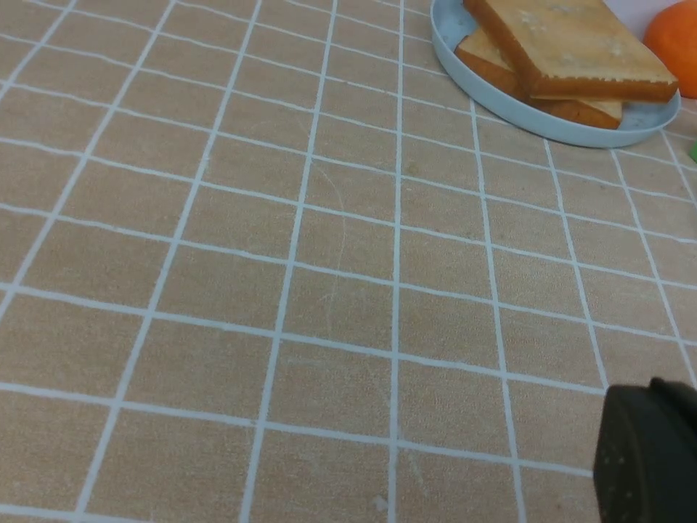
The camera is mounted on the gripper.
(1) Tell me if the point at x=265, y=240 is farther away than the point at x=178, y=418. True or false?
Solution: True.
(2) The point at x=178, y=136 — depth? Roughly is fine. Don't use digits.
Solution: Twelve inches.
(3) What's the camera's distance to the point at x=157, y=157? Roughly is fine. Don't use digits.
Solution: Twelve inches.
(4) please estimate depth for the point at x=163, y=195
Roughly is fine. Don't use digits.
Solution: Eleven inches.
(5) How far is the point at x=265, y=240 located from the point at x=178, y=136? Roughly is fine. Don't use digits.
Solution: Three inches.
